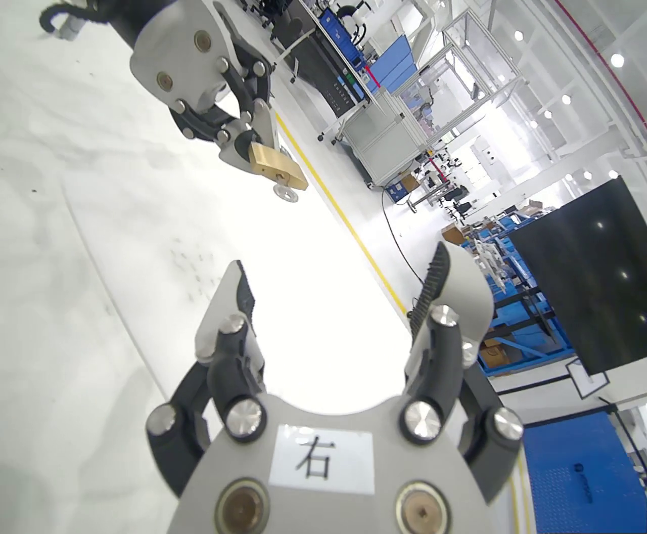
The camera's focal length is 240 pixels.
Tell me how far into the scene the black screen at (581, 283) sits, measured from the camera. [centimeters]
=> around 164.1 cm
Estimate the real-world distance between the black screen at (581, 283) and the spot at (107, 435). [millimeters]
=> around 2437 mm
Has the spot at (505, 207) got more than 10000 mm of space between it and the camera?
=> no
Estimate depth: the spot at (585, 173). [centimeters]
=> around 463.1 cm
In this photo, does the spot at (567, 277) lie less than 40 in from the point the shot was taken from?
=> no
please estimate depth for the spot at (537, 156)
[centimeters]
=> around 520.0 cm
